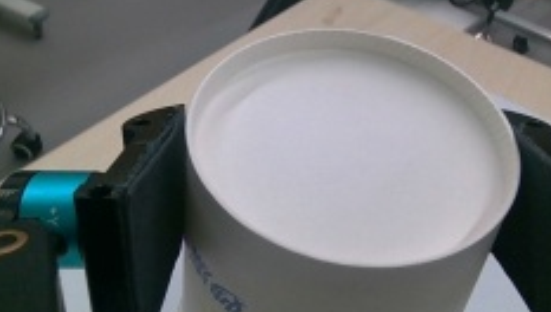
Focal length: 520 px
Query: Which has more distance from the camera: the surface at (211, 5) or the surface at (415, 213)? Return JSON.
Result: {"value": "surface at (211, 5)"}
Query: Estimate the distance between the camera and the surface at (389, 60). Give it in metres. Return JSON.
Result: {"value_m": 0.11}
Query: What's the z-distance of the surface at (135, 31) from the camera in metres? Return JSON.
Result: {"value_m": 1.58}
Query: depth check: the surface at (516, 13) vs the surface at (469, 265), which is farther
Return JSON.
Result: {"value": "surface at (516, 13)"}
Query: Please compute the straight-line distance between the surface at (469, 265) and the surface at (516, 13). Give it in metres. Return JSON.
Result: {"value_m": 2.01}
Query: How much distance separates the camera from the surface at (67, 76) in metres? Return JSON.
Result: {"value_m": 1.41}
